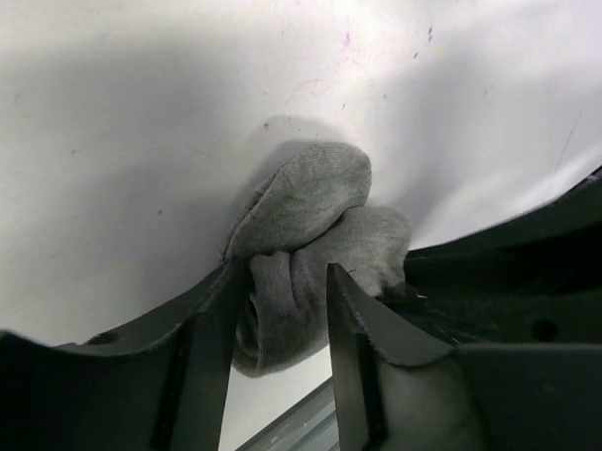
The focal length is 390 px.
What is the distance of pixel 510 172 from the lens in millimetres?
314

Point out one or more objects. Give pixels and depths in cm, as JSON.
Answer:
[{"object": "wadded grey sock", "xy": [315, 217], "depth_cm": 17.5}]

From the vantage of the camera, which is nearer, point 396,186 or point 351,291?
point 351,291

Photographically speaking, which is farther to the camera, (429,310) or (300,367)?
(300,367)

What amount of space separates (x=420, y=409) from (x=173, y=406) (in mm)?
48

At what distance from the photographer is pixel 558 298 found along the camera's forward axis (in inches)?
4.76

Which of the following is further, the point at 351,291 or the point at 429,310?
the point at 429,310

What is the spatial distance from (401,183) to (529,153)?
0.171 m

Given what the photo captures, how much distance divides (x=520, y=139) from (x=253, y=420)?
28.5cm

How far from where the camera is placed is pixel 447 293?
6.66 inches

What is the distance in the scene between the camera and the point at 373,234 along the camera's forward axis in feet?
0.558

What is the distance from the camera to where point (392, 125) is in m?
0.210

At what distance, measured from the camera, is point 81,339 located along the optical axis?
0.137 meters

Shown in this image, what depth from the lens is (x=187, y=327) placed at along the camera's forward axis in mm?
84

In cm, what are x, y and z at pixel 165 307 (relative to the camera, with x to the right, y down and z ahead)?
(-3.4, 2.0, 9.6)

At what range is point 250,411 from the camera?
0.659ft

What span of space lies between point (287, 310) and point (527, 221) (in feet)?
0.314

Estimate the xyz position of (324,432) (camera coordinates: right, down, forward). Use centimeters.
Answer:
(1.5, 13.1, 24.4)
